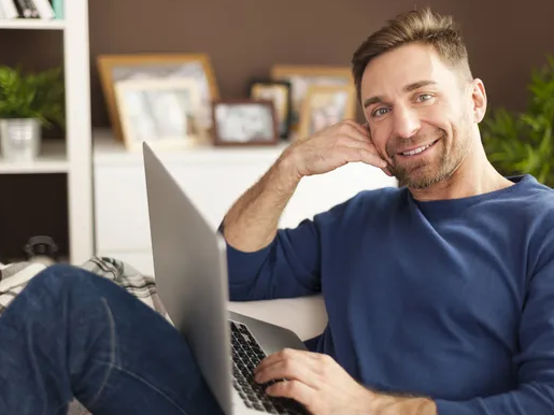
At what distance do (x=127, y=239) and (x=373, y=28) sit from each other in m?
1.34

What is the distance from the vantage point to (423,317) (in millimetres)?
1702

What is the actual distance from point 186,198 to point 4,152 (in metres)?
1.90

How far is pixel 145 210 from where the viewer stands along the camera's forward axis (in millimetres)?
3066

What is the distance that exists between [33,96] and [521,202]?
1.92 metres

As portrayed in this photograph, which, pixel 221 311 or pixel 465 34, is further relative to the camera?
pixel 465 34

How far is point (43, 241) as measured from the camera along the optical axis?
323 centimetres

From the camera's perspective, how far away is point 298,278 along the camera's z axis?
2.05m

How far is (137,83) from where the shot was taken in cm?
319

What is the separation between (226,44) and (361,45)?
178 centimetres

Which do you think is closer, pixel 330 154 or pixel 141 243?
pixel 330 154

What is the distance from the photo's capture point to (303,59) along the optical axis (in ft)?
11.9

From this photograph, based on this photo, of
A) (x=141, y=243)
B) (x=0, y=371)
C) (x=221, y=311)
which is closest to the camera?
(x=221, y=311)

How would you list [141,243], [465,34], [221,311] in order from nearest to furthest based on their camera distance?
1. [221,311]
2. [141,243]
3. [465,34]

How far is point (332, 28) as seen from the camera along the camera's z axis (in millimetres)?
3614

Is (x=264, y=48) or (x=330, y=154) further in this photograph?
(x=264, y=48)

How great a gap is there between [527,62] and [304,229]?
2.15 m

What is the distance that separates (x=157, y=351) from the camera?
1.53 metres

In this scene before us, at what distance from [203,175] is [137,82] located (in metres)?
0.42

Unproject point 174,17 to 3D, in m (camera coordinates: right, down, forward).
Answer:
(-0.39, -0.73, 3.49)

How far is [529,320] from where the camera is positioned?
61.1 inches

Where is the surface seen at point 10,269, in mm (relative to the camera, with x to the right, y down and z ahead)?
(-615, 143, 2087)

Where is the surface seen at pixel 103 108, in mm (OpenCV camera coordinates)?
(-671, -386, 3506)
